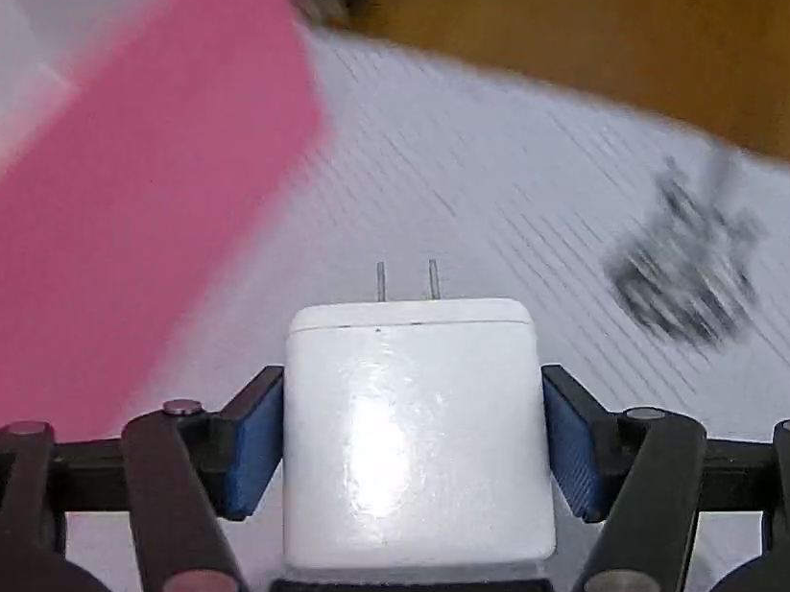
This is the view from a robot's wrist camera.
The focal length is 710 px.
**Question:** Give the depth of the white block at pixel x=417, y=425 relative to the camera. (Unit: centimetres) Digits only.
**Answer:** 11.9

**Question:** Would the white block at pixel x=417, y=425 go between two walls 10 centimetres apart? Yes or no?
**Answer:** Yes

